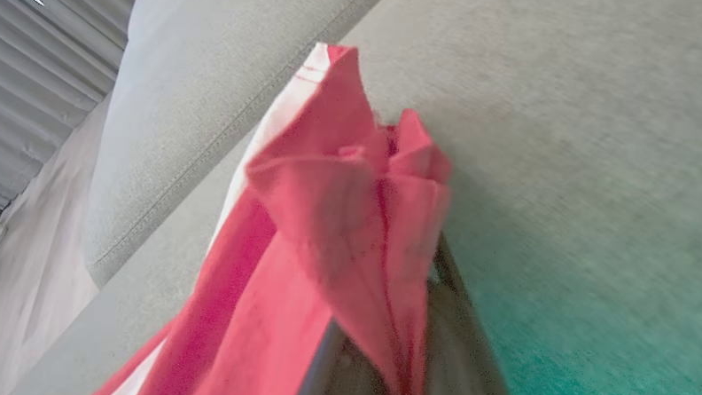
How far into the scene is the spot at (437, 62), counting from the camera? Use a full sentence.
Measured from the camera, the spot at (437, 62) is 0.203 m away.
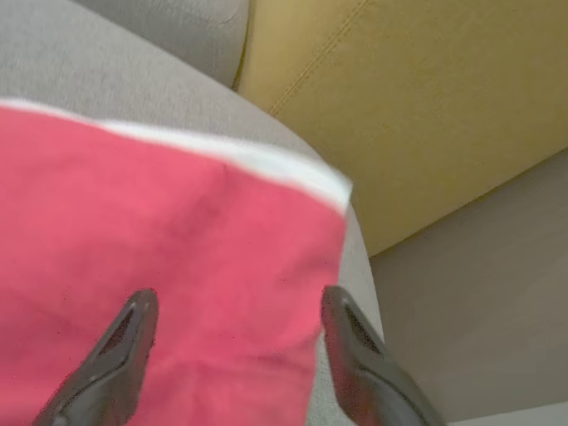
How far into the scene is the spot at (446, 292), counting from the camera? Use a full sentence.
Measured from the camera, the spot at (446, 292) is 0.512 m away.
